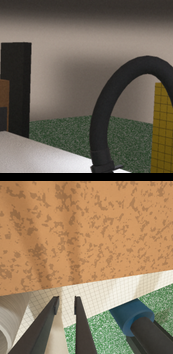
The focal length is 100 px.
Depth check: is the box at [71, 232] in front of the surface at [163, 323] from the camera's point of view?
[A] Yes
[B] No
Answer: A
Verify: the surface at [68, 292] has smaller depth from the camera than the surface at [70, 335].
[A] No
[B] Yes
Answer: B
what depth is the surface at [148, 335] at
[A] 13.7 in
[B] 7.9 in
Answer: B
